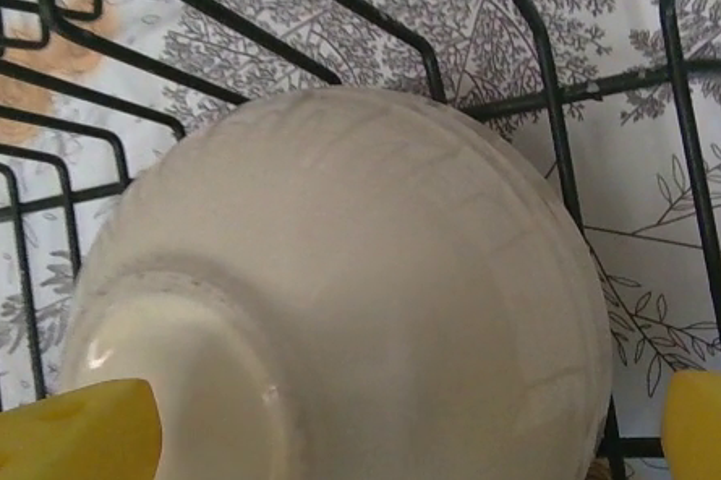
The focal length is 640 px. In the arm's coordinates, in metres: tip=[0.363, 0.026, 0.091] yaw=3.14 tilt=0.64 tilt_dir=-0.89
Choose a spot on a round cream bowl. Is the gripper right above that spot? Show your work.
Round cream bowl: at (354, 299)
Spot straight below the gripper: (411, 406)
Error right in the image ≈ -0.008 m
Error up in the image ≈ 0.016 m
Image right, in the arm's axes = (cos(yaw), sin(yaw)) = (cos(3.14), sin(3.14)) = (-1.000, 0.002)
Image up, in the arm's axes = (-sin(yaw), cos(yaw)) = (-0.002, -1.000)
Move = error right × image right + error up × image up = -0.008 × (-1.000, 0.002) + 0.016 × (-0.002, -1.000) = (0.008, -0.016) m
New position = tip + move = (0.363, 0.026) + (0.008, -0.016) = (0.371, 0.010) m
Distance to move = √(0.008² + (-0.016)²) = 0.018 m
Lined up (within 0.02 m)? 0.018 < 0.02, so yes
